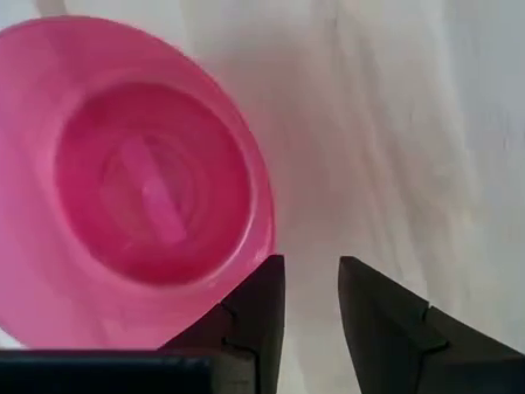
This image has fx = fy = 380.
(1) Do I correct left or right to get aligned with the pink-red bowl at pixel [103, 175]?
Solution: left
(2) What's the approach distance from the fingertips to the pink-red bowl at pixel [103, 175] in cm? Roughly is fine. Number only.
Solution: 5
(3) Looking at this wrist-camera photo, should the end effector go up or down to be pointed right at the pink-red bowl at pixel [103, 175]?
Solution: up
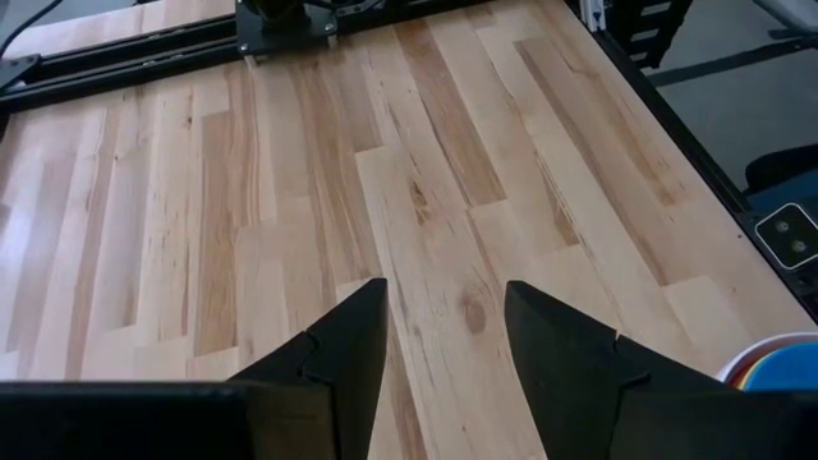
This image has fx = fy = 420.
(4) Do I correct left or right to get aligned with the nested bowls at pixel [781, 368]?
Solution: right
(5) What's the approach distance from the fingertips to the nested bowls at pixel [781, 368] in cm? Roughly is fine. Number only.
Solution: 11
(6) Looking at this wrist-camera photo, should the end effector go up or down to be pointed right at the nested bowls at pixel [781, 368]?
Solution: down
